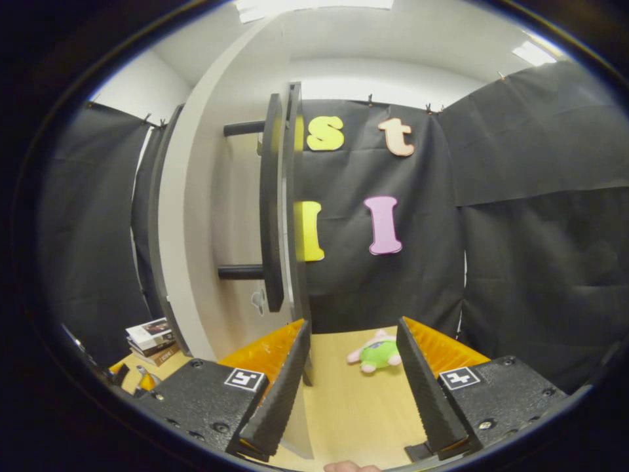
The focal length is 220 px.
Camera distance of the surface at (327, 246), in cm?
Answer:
98.6
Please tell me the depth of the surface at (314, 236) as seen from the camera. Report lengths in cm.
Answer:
99.9
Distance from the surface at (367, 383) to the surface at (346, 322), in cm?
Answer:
45.9
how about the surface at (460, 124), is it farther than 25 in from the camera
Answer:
Yes.
